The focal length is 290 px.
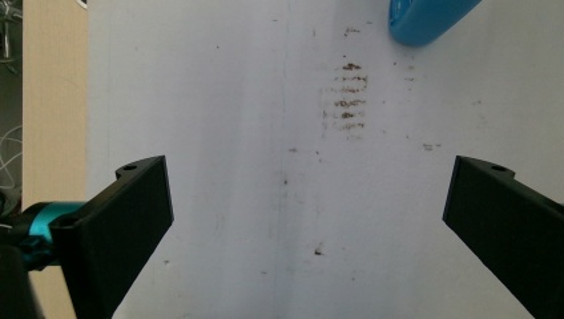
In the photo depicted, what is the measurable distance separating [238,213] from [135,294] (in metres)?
0.142

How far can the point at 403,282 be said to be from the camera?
0.904 ft

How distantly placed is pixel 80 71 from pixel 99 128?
0.072m

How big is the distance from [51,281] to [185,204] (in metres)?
0.179

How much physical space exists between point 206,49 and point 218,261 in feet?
0.686

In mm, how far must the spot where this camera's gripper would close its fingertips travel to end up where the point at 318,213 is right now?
172

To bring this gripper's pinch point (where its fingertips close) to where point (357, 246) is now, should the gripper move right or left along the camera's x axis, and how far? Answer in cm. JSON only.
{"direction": "right", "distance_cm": 6.2}

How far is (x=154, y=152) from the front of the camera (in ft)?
0.947

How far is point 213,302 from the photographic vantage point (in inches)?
11.51

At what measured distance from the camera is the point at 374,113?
269 millimetres

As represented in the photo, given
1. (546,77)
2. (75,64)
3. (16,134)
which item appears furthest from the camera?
(16,134)

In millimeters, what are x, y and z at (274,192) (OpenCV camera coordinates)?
(-7, 32, 281)

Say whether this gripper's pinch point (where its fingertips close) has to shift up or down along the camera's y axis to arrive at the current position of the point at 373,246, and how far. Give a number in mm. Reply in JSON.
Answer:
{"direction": "down", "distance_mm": 76}

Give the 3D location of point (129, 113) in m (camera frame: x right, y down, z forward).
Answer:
(-0.153, -0.046, 0.289)

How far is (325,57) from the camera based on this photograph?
0.887 feet

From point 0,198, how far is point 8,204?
30mm

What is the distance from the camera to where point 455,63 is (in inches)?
10.28

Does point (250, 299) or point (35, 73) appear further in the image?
point (35, 73)

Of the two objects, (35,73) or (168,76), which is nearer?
(168,76)

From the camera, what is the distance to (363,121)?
0.886ft

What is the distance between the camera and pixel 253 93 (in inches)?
10.92

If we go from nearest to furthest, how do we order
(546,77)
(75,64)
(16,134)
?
(546,77), (75,64), (16,134)

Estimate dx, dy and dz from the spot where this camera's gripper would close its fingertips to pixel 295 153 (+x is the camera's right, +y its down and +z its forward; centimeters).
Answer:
(0.4, -1.3, 16.3)

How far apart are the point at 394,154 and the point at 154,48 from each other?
254 mm

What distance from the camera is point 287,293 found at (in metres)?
0.285

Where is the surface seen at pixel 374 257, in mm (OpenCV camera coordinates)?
(88, 94, 276)

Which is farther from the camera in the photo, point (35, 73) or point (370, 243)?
point (35, 73)
